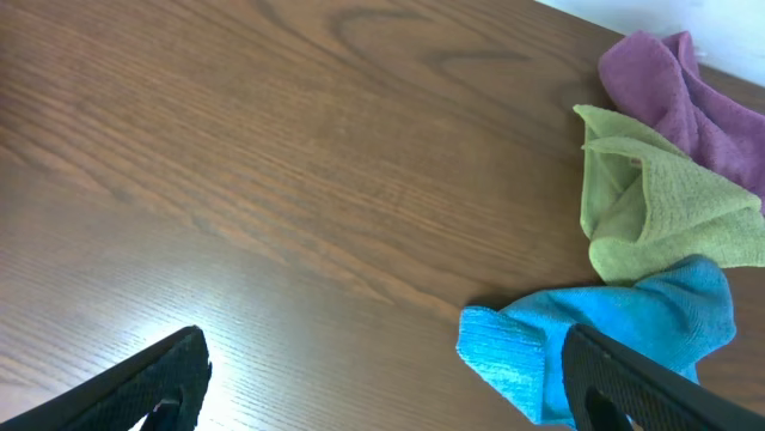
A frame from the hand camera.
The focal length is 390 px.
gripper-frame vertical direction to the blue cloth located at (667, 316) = down
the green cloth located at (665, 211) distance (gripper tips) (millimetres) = 307
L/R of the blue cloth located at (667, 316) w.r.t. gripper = right
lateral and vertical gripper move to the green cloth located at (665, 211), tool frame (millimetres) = right by 223, down by 52
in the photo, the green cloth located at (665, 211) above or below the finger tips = above
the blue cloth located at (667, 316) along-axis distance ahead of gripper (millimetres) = 189
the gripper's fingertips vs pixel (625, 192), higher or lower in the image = lower
